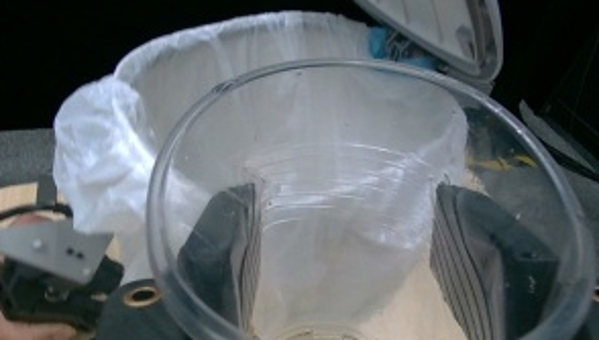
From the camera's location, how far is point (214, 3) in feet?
3.586

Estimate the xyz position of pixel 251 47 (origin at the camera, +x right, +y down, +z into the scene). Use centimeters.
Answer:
(-3.8, -9.6, 35.5)

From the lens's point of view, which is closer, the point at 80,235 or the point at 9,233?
the point at 9,233

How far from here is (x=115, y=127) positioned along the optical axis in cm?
24.9

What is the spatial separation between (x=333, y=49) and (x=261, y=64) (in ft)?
0.195

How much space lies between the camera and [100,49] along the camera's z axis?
1.146m

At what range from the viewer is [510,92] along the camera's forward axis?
5.163ft

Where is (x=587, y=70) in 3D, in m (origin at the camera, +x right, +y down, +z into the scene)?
(0.986, -0.341, 1.503)

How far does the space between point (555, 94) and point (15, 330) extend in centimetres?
179.2

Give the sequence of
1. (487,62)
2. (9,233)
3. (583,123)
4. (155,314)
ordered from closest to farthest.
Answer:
(155,314) < (487,62) < (9,233) < (583,123)

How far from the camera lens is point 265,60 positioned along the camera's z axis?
36.7 cm

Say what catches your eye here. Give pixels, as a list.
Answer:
- cup (355,241)

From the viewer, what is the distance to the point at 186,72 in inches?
13.14

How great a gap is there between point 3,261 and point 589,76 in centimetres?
173.8

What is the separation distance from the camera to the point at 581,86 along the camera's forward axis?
5.057 feet

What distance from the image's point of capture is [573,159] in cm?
159.0

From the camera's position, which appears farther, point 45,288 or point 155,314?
point 45,288

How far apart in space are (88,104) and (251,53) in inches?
5.34
